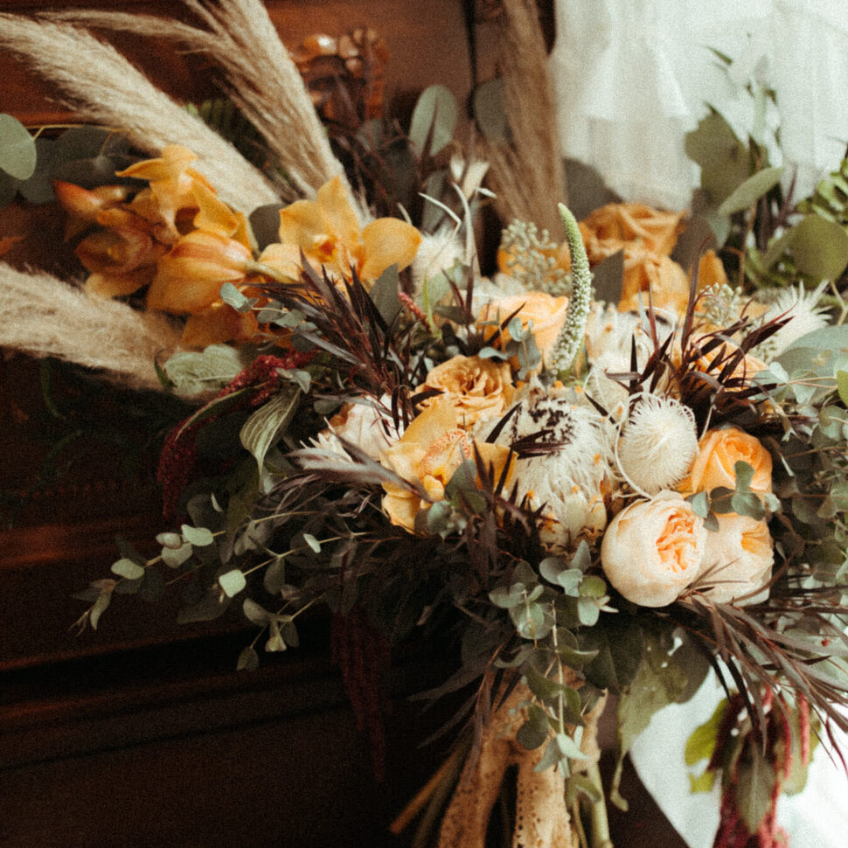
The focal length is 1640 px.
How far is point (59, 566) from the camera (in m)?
1.00
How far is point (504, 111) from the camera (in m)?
1.04
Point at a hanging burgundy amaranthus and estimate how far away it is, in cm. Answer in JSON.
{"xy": [752, 835], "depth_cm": 100.4}
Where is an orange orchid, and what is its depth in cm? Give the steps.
Pixel: (337, 239)
Endpoints: (267, 245), (420, 240)
Apparent size = √((420 - 267)² + (245 - 240)²) = 153 px
True size ≈ 8.3 cm
Depth = focal length × true size / apparent size = 1640 × 8.3 / 153 = 89.0 cm
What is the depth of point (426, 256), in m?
0.91
